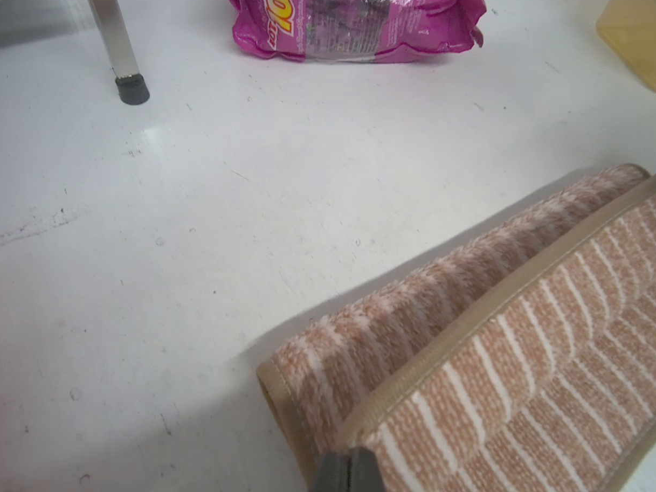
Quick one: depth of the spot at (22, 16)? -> about 230 mm
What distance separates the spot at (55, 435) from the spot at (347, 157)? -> about 185 mm
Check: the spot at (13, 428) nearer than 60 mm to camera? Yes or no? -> no
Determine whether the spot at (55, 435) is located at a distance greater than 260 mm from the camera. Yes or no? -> no
